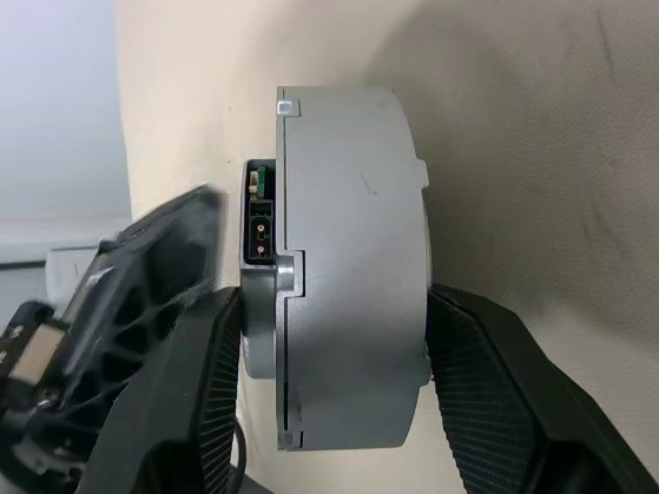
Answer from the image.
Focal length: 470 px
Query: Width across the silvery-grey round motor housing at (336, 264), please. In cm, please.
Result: Approximately 3.7 cm
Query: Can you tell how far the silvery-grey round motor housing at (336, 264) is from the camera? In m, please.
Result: Approximately 0.082 m
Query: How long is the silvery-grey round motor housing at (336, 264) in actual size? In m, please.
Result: Approximately 0.077 m
